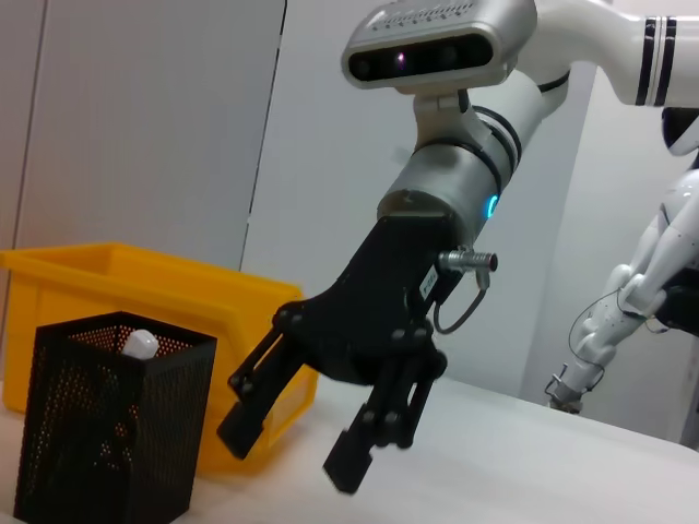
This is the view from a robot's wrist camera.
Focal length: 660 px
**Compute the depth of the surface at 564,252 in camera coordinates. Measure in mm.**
2602 millimetres

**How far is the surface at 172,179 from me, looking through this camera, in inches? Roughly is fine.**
29 inches

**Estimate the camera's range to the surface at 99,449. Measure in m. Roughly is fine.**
0.35 metres

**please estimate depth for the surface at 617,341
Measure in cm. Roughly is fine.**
191 centimetres

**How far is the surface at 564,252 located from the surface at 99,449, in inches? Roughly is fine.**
97 inches

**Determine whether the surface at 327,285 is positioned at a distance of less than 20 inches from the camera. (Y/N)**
N

